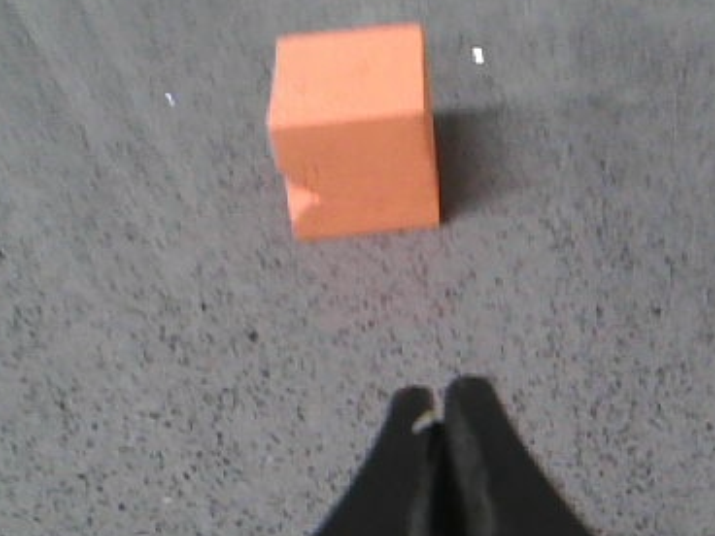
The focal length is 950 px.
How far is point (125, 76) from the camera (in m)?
0.49
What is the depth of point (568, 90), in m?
0.45
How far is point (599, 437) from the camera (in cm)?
31.1
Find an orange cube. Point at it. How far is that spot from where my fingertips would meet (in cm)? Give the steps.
Where the fingertips would meet: pixel (463, 457), depth ≈ 11.7 cm
Orange cube: pixel (352, 90), depth ≈ 36.0 cm
Ahead = object depth − fingertip depth = 36.0 − 11.7 = 24.3 cm
Right of the fingertips ≈ -3.5 cm
Down from the fingertips ≈ -7.1 cm
Straight-line distance = √(ahead² + right² + down²) = √(24.3² + (-3.5)² + (-7.1)²) = 25.6 cm
